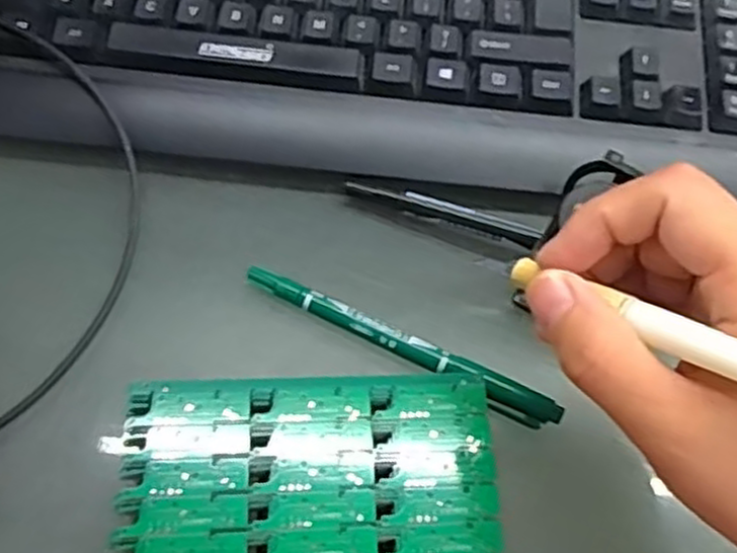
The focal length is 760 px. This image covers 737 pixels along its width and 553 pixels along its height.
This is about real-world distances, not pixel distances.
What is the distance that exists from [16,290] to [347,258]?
0.447 ft

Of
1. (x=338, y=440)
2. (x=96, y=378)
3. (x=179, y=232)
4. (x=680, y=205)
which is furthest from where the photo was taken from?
(x=179, y=232)

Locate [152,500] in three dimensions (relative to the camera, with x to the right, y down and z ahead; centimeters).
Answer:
(-7.3, 7.6, 25.3)

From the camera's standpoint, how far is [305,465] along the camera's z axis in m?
0.263

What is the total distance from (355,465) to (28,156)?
0.671 ft

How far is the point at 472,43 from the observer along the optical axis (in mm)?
364

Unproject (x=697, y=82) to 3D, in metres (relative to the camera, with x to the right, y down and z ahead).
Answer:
(0.152, -0.088, 0.361)

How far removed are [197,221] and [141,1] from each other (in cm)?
10.7

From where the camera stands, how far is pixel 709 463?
0.634 feet

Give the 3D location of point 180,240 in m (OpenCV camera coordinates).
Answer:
(-0.080, -0.014, 0.333)

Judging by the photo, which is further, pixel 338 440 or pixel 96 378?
pixel 96 378

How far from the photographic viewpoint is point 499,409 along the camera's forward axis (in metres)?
0.292

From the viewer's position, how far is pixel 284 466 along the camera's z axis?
26.3cm

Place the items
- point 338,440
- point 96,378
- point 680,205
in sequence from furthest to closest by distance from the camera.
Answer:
point 96,378
point 338,440
point 680,205

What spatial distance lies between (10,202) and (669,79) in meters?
0.298

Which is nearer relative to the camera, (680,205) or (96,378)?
(680,205)

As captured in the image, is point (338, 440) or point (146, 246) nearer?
point (338, 440)

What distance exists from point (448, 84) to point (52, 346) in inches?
8.02

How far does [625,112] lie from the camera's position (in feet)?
1.167

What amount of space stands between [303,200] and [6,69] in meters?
0.141

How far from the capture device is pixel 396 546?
24.9cm

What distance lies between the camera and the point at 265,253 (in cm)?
33.4

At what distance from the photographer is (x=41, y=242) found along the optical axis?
0.327 m
